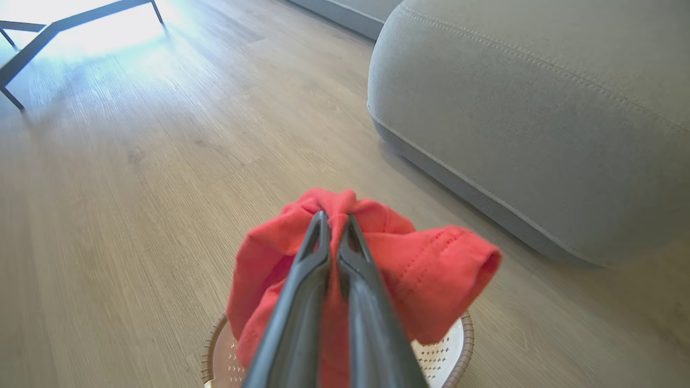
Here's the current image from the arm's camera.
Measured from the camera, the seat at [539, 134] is 14.3 inches away.
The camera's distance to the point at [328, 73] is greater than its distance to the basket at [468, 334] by 25.6 inches.
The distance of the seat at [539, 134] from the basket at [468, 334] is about 11.1 inches.
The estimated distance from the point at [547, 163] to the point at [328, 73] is 30.7 inches.
